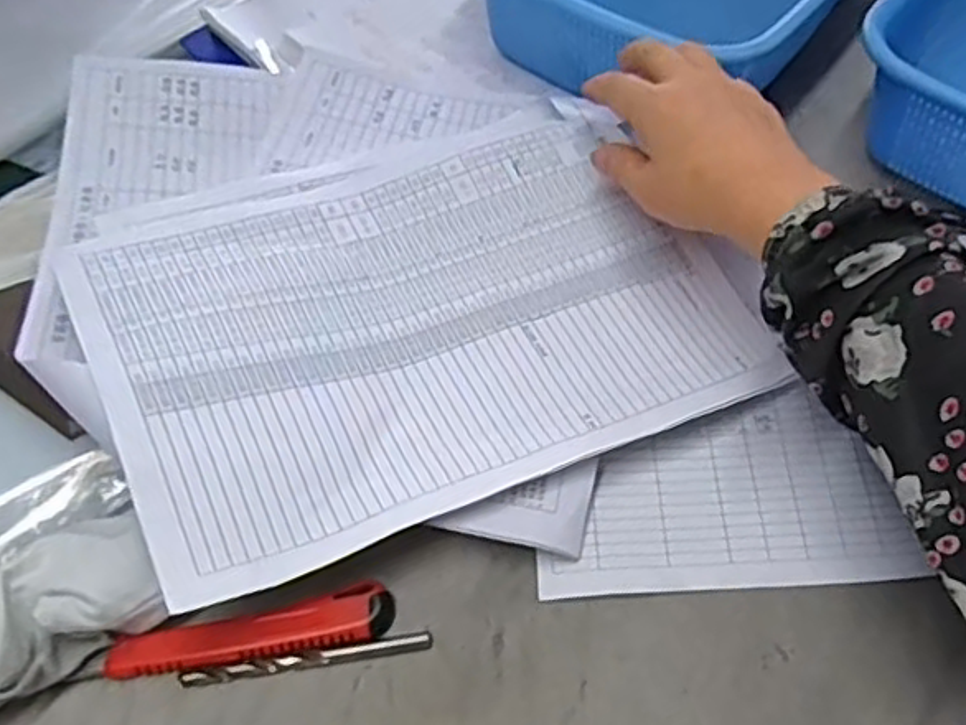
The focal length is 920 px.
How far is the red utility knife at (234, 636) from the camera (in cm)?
38.5
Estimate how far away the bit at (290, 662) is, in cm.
38.1
